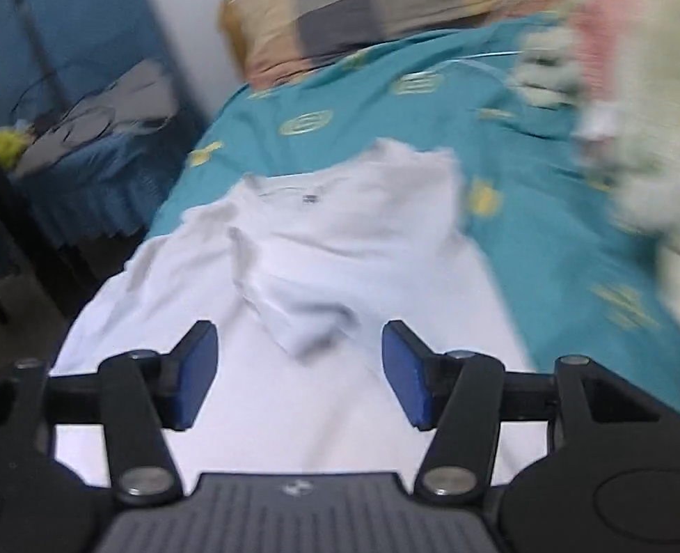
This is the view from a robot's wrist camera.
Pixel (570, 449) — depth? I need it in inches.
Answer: 2.6 in
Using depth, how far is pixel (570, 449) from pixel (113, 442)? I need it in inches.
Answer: 2.5 in
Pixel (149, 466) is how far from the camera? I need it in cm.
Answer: 6.2 cm
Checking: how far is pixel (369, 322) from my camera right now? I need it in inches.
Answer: 16.0 in
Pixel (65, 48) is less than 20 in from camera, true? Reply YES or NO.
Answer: NO
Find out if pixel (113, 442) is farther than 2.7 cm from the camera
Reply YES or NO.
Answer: YES
